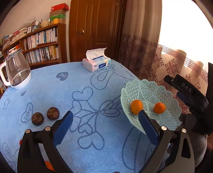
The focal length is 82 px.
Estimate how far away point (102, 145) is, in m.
0.15
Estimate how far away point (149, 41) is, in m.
0.68
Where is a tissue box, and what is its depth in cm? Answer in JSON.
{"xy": [96, 64], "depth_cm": 37.9}
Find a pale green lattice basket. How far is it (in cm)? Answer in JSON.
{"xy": [153, 90], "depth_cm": 28.0}
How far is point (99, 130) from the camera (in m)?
0.18
